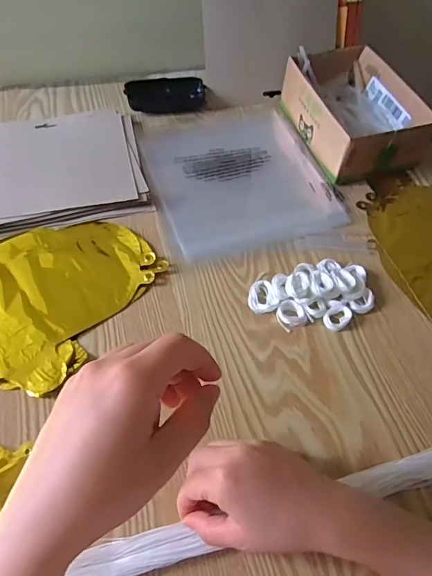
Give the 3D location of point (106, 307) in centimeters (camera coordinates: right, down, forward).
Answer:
(-10.9, 2.0, 45.5)

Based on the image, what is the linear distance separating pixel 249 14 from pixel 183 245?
362 mm

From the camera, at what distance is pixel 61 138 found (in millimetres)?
589

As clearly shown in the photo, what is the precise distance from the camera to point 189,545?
334 millimetres

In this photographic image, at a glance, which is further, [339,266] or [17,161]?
[17,161]

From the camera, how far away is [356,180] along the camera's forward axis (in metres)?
0.58

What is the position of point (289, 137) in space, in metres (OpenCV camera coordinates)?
(0.101, -0.208, 0.630)

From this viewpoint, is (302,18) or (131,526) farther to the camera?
(302,18)

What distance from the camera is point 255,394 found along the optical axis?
1.353 feet

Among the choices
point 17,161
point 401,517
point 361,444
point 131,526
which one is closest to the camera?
point 401,517

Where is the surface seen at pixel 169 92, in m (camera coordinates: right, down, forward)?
(-0.068, -0.285, 0.665)

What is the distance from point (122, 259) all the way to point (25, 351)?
0.13 metres

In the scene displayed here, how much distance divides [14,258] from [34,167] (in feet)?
0.46

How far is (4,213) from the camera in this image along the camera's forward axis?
20.48 inches

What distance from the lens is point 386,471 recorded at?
1.217 ft

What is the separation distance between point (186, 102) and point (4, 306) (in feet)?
1.29

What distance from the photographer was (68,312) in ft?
1.47

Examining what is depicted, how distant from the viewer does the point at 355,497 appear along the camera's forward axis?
1.012ft

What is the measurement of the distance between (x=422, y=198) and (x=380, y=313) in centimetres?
20.8

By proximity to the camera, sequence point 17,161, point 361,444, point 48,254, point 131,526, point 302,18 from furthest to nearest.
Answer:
point 302,18 > point 17,161 > point 48,254 > point 361,444 > point 131,526

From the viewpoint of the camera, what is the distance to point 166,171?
0.57 metres

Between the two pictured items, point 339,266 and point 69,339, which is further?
point 339,266

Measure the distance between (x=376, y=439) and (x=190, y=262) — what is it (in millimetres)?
252
